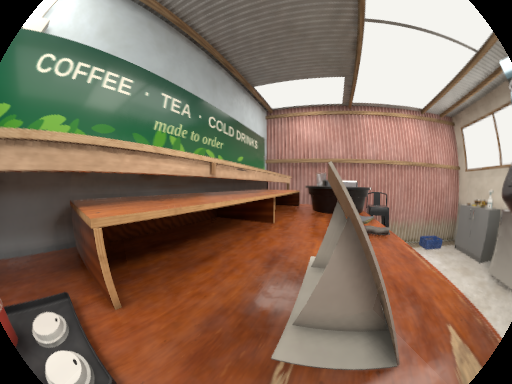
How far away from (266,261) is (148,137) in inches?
34.30

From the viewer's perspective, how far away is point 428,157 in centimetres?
208.4

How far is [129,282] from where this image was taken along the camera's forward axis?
12.19 inches

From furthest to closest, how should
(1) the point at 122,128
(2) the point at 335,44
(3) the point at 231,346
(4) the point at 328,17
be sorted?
(2) the point at 335,44 > (4) the point at 328,17 > (1) the point at 122,128 > (3) the point at 231,346

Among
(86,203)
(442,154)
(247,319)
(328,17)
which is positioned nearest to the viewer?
(247,319)

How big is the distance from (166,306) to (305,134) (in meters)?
3.32

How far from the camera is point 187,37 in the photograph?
1.22 meters

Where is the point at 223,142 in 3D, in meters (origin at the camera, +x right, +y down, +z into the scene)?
(-0.293, -0.447, 1.499)

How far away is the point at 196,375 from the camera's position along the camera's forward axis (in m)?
0.12

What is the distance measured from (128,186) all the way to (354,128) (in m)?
3.38

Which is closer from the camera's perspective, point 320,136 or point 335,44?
point 335,44

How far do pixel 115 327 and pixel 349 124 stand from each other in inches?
141.16

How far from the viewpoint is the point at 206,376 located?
12.4 cm

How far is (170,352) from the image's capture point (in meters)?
0.15

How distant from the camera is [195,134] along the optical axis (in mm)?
1161

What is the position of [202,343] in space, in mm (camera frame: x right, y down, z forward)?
(-83, 235, 186)

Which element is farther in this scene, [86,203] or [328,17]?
[328,17]

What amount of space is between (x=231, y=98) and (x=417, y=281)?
2542mm

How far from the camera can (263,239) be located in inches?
29.84

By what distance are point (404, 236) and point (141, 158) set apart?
12.501 ft

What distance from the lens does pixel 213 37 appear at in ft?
4.18

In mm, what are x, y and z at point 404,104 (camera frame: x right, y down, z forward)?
(2738, -1614, 2054)

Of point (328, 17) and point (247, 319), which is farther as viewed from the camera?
point (328, 17)
